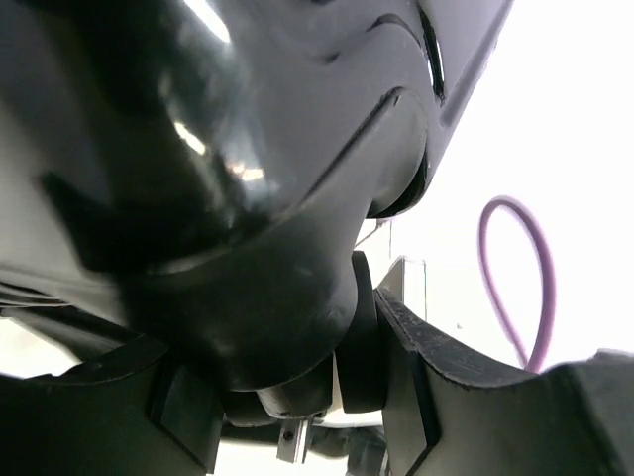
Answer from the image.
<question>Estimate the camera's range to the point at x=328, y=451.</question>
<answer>~22.6 cm</answer>
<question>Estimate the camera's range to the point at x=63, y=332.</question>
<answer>~15.6 cm</answer>
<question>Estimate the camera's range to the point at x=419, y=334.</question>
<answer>~9.1 cm</answer>
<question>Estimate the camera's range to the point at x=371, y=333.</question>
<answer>~11.6 cm</answer>
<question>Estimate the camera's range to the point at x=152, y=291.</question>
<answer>~7.5 cm</answer>
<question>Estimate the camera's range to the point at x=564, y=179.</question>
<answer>~61.6 cm</answer>
